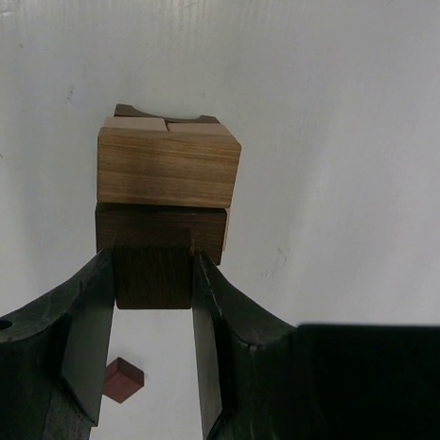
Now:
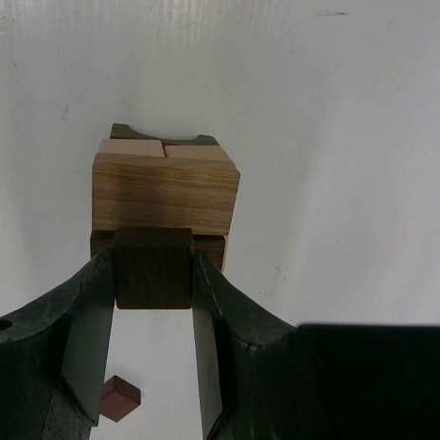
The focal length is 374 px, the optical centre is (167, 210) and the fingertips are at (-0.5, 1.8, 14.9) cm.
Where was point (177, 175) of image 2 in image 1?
[180, 147]
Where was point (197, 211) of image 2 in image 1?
[199, 183]
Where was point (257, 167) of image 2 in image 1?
[259, 147]
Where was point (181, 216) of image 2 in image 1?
[183, 188]
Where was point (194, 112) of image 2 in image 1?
[196, 92]
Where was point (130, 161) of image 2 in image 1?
[134, 134]
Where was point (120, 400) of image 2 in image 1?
[124, 381]
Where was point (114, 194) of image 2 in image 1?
[118, 166]
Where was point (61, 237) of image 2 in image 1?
[66, 219]
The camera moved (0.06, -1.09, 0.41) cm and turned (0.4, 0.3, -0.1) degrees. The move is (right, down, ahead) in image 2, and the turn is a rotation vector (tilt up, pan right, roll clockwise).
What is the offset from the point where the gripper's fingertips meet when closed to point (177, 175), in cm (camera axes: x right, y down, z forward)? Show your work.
Match in image 1: (180, 147)
Lens distortion: small
With the camera's turn undone = (180, 147) rotated by (-0.4, -0.3, 0.1) degrees = (178, 150)
Disparity in y = 150 - 175 = -25 px
Pixels from centre = 150 - 210 = -60 px
Depth = (focal length * move down - pixels from centre * move ahead) / disparity = (374 * (-1.09) - (-60) * 0.41) / (-25) = (-407.66 - (-24.6)) / (-25) = -383.06 / (-25) = 15.3 cm
Right of the camera = (x - centre x) * depth / focal length = (177 - 167) * 15.3 / 374 = 0.4 cm
Down from the camera = (y - centre y) * depth / focal length = (175 - 210) * 15.3 / 374 = -1.4 cm
Offset = (right, down, depth) - fingertips = (0.4, -1.4, 15.3) - (-0.5, 1.8, 14.9) = (0.9, -3.2, 0.4) cm
Between the fingers? no
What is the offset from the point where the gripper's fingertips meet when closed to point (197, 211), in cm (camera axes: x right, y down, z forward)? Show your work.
Match in image 1: (199, 183)
Lens distortion: small
With the camera's turn undone = (199, 183) rotated by (-0.4, -0.3, 0.1) degrees = (197, 186)
Disparity in y = 186 - 211 = -25 px
Pixels from centre = 186 - 210 = -24 px
Depth = (focal length * move down - pixels from centre * move ahead) / disparity = (374 * (-1.09) - (-24) * 0.41) / (-25) = (-407.66 - (-9.84)) / (-25) = -397.82 / (-25) = 15.9 cm
Right of the camera = (x - centre x) * depth / focal length = (197 - 167) * 15.9 / 374 = 1.3 cm
Down from the camera = (y - centre y) * depth / focal length = (211 - 210) * 15.9 / 374 = 0.0 cm
Offset = (right, down, depth) - fingertips = (1.3, 0.0, 15.9) - (-0.5, 1.8, 14.9) = (1.8, -1.8, 1.0) cm
Between the fingers? no
